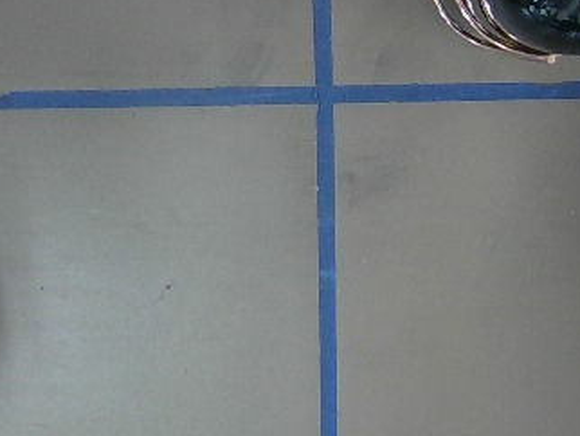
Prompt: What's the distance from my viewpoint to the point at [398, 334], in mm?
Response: about 491 mm

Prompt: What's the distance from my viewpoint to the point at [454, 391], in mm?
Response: about 498 mm

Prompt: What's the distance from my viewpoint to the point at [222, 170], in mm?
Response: about 474 mm

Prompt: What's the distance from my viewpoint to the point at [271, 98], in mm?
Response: about 463 mm

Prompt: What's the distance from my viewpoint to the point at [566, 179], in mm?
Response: about 464 mm

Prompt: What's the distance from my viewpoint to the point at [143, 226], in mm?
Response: about 484 mm

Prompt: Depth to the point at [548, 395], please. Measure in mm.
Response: about 495 mm

